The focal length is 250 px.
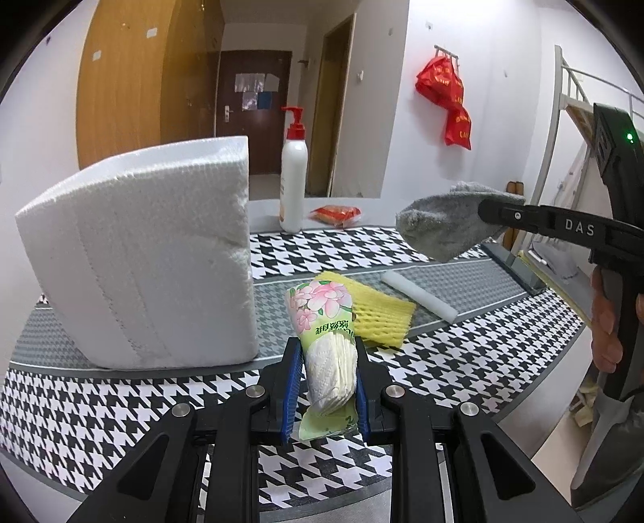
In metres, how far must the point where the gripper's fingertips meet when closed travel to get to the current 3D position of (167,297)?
0.101

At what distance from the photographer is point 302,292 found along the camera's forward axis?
13.4cm

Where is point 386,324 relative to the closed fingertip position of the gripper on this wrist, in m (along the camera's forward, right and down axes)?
(0.094, 0.059, 0.006)

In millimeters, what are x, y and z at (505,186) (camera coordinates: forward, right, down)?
(1668, 1630, -841)

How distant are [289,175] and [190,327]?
264 mm

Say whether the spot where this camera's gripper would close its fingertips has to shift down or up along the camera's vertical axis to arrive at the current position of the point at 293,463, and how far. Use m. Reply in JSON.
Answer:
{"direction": "down", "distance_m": 0.090}

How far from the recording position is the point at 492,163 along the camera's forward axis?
1.488 metres

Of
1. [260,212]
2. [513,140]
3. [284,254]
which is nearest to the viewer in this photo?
[284,254]

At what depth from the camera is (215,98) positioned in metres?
2.578

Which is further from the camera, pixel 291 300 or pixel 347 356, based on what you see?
pixel 291 300

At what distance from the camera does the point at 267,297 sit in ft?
0.876

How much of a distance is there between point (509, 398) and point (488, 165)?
78.59 inches

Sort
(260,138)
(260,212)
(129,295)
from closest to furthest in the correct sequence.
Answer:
1. (129,295)
2. (260,212)
3. (260,138)

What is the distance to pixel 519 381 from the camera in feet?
0.625

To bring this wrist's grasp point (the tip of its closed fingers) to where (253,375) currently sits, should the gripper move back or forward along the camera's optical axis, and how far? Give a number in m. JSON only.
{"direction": "forward", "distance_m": 0.059}

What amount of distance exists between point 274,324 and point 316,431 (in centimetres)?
14.7

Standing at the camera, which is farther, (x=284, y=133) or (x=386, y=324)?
(x=284, y=133)

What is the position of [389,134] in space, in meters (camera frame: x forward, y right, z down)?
(1.218, 0.381, -0.837)

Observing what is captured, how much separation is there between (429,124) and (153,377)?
5.441 feet

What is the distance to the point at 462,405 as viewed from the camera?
67 mm

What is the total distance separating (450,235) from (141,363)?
0.289 meters

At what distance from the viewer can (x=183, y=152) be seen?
20.7 cm

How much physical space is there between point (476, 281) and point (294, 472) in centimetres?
36.0

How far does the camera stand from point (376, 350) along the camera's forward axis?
22.4 centimetres

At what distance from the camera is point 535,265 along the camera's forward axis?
1082 mm

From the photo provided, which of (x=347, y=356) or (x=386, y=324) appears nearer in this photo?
(x=347, y=356)

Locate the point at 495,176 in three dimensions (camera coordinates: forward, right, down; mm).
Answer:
(1572, 1437, -867)
